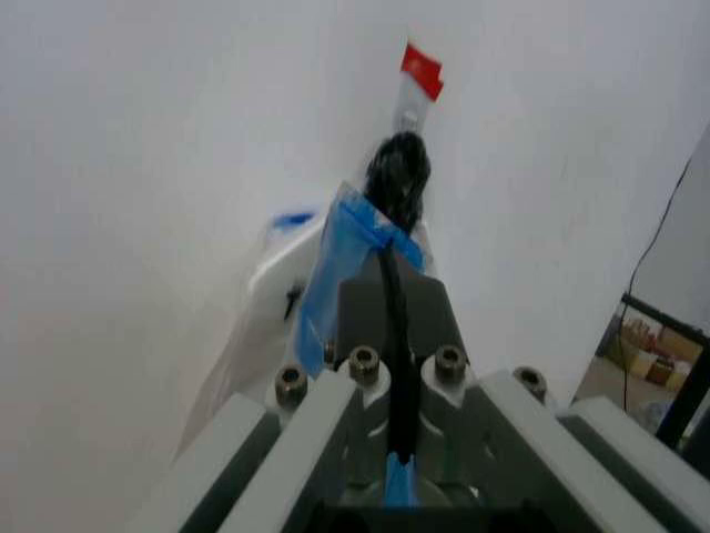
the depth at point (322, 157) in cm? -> 42.8
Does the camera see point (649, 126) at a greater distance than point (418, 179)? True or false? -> true
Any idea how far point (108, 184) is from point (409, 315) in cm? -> 38.9
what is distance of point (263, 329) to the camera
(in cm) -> 39.2
